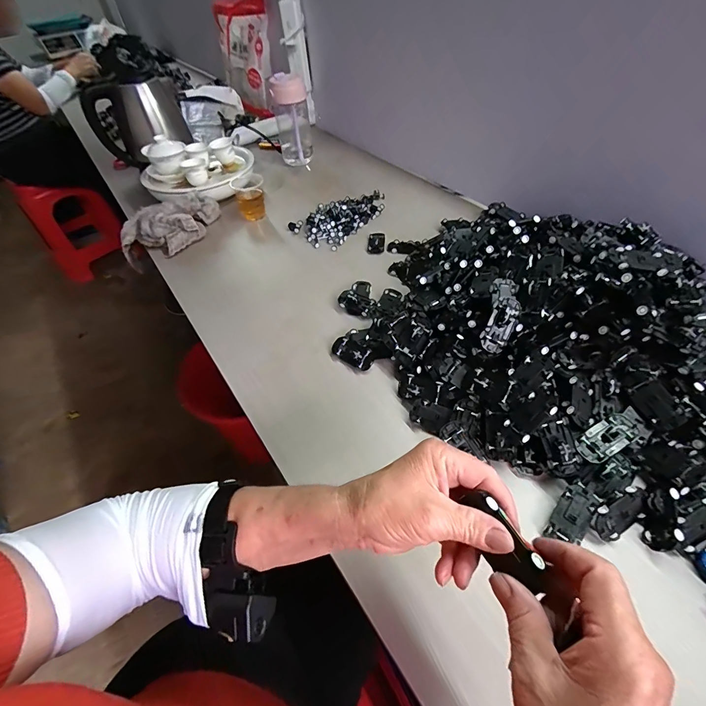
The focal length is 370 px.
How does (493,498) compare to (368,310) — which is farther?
(368,310)

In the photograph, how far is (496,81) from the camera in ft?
3.679

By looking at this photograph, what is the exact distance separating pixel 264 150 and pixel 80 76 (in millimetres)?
972

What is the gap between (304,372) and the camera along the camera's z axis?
0.520 m

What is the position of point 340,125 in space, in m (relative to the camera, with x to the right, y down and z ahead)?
(-0.039, -0.729, 1.182)

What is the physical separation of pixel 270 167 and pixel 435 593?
99.3 cm

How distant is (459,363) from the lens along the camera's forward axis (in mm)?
444

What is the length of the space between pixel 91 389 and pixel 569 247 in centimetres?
160.6

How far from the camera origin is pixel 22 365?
145.2cm

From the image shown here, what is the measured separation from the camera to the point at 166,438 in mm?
1207

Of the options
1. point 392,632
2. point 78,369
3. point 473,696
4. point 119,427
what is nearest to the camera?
point 473,696

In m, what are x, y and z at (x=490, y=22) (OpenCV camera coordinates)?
(0.394, -0.945, 1.057)

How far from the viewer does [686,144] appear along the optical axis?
39.66 inches

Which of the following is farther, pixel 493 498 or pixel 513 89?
pixel 513 89

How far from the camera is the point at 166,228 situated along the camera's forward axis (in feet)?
2.261

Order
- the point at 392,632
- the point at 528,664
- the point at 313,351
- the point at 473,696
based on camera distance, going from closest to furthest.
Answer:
1. the point at 528,664
2. the point at 473,696
3. the point at 392,632
4. the point at 313,351

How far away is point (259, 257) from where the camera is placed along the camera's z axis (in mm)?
704

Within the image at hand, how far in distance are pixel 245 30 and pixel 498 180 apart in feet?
3.028

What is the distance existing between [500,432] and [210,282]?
1.773 ft

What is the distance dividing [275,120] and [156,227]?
0.554m

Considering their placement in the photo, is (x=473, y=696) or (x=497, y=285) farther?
(x=497, y=285)

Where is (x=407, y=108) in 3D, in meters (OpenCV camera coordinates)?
(0.177, -0.790, 1.193)

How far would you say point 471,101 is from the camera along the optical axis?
1.191 meters
